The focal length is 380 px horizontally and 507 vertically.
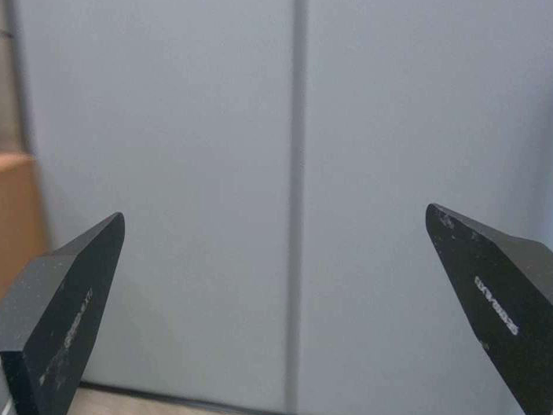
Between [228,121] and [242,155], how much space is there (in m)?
0.050

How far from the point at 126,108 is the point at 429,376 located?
26.25 inches

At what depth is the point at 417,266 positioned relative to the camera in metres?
0.670

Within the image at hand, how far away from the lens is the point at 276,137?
648 mm

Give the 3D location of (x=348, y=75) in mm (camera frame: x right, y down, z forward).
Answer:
(109, -153, 602)

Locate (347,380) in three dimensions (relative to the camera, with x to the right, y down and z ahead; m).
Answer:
(0.137, 0.254, 0.752)

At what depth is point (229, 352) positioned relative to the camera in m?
0.784

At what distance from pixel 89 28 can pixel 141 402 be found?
59.7 centimetres

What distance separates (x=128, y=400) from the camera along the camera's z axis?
2.743 feet

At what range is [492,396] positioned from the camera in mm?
724

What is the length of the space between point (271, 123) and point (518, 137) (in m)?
0.373

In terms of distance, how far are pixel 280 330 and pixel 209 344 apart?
0.517 feet

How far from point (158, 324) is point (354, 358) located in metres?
0.405

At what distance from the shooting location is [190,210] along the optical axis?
2.300ft

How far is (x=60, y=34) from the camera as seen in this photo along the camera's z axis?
2.154 feet

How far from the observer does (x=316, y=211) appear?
666mm

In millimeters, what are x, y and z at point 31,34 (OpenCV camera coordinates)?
(-453, -240, 668)

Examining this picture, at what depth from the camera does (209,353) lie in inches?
31.22
